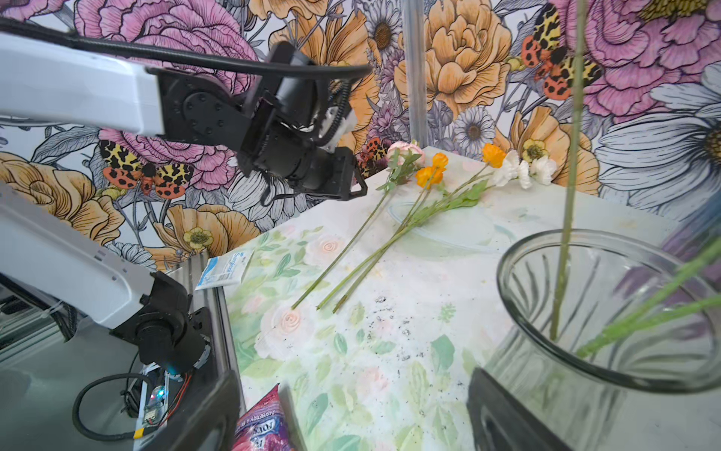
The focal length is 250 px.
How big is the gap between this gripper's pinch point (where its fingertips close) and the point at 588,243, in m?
0.177

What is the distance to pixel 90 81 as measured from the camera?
0.209 metres

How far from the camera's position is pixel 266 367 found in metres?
0.388

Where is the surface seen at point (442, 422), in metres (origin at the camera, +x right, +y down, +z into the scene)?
(0.102, 0.197, 0.289)

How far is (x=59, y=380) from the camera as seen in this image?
46.2 cm

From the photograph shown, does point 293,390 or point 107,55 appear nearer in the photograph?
point 107,55

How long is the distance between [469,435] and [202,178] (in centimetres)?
66.9

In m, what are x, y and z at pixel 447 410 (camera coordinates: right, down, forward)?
(0.111, 0.188, 0.296)

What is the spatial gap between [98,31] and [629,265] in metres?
0.739

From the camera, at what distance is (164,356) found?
0.364 meters

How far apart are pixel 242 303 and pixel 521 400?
46.5cm

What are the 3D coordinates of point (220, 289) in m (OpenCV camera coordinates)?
(-0.284, 0.101, 0.539)

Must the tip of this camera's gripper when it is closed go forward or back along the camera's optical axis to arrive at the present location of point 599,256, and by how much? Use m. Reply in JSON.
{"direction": "forward", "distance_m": 0.069}

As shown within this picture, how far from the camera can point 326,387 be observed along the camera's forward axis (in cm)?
34.6

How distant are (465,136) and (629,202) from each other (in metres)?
0.380

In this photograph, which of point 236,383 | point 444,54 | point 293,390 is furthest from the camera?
point 444,54

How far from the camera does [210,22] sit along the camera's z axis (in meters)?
0.488

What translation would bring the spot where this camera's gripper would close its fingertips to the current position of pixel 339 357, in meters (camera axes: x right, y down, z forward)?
(-0.019, 0.113, 0.279)

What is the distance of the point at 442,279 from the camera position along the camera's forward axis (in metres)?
0.431

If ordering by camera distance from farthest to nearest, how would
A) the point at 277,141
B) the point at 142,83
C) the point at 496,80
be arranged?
the point at 496,80 > the point at 277,141 > the point at 142,83

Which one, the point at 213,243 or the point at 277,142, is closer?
the point at 277,142

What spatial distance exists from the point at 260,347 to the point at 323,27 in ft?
2.143

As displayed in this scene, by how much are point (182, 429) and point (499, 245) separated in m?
0.499

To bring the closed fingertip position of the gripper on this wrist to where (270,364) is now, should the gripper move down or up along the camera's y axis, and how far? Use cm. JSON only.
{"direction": "down", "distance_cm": 13.0}

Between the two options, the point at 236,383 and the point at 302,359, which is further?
the point at 302,359

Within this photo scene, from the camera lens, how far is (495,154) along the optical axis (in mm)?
524

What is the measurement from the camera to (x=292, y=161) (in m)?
0.311
